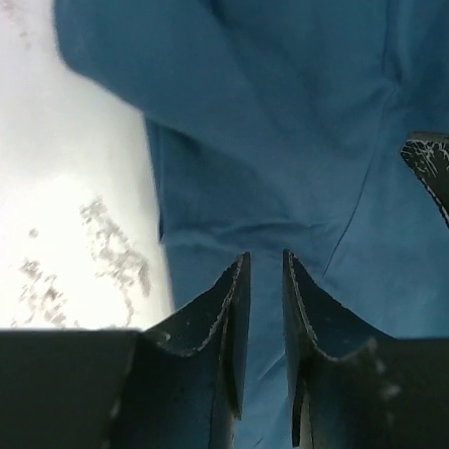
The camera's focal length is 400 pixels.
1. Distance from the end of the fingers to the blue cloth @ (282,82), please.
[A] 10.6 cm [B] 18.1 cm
[A] 10.6 cm
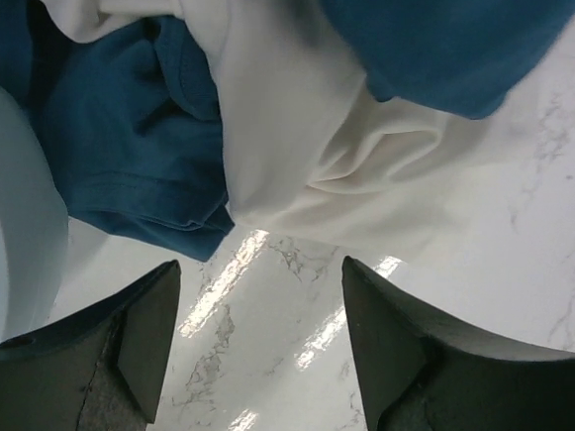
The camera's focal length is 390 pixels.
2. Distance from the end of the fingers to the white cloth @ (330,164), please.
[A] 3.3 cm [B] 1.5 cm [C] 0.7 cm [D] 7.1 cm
[D] 7.1 cm
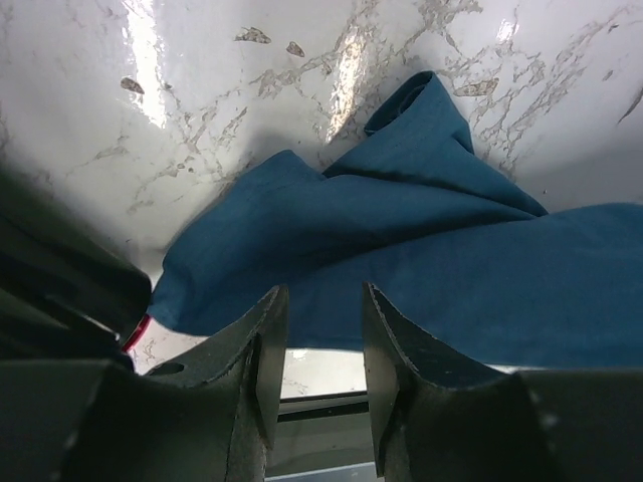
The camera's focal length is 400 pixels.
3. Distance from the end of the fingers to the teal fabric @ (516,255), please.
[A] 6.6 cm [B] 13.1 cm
[B] 13.1 cm
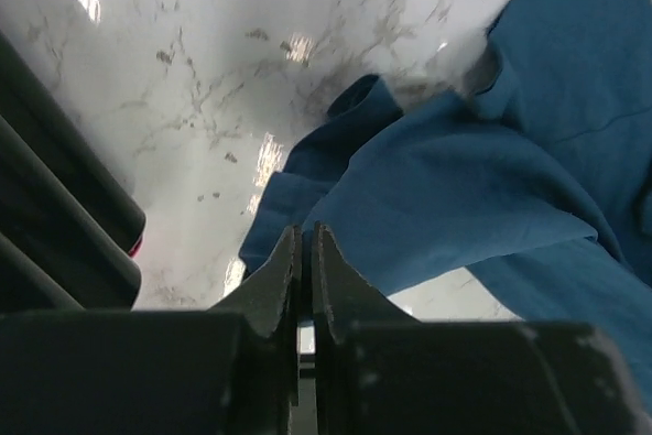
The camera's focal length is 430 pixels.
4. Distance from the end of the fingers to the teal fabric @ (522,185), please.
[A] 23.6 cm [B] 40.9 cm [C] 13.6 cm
[A] 23.6 cm
